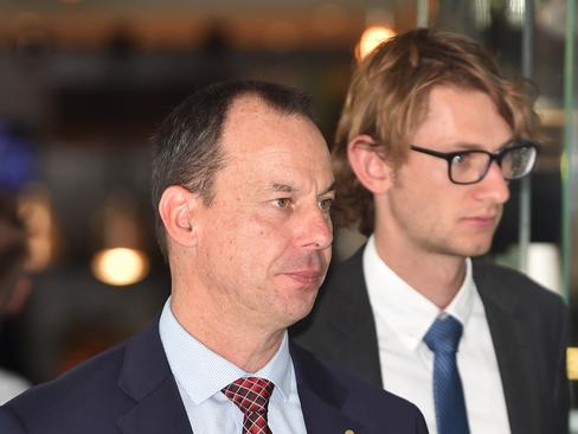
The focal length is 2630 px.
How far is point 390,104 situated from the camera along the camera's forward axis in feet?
17.3

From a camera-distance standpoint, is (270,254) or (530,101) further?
(530,101)

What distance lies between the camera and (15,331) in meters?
22.8

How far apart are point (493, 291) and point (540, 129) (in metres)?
1.05

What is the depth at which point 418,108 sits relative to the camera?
5210 mm

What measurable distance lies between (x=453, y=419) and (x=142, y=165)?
20144 mm

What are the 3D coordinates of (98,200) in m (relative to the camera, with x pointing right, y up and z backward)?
(-1.79, 0.15, -24.76)

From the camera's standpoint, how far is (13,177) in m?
25.1

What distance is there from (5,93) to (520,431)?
2083cm

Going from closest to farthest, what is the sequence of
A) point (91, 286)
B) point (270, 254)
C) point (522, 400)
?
point (270, 254), point (522, 400), point (91, 286)

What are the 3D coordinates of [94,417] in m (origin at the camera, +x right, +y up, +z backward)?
(-0.28, -0.28, -3.73)

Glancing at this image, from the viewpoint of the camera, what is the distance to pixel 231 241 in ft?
12.8

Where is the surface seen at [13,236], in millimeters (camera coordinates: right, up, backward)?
(-748, -53, -7155)

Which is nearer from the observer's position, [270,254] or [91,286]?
[270,254]

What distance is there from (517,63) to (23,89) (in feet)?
62.0

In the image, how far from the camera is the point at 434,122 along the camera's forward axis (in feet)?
17.0

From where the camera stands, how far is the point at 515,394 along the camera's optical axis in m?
5.09

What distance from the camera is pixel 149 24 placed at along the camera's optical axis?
2513cm

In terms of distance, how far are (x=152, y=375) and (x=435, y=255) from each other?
133 cm

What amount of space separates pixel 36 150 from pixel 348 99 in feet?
64.5

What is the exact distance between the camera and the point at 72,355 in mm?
23789

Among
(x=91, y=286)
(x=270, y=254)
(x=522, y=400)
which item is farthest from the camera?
(x=91, y=286)

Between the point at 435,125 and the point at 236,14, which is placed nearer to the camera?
the point at 435,125
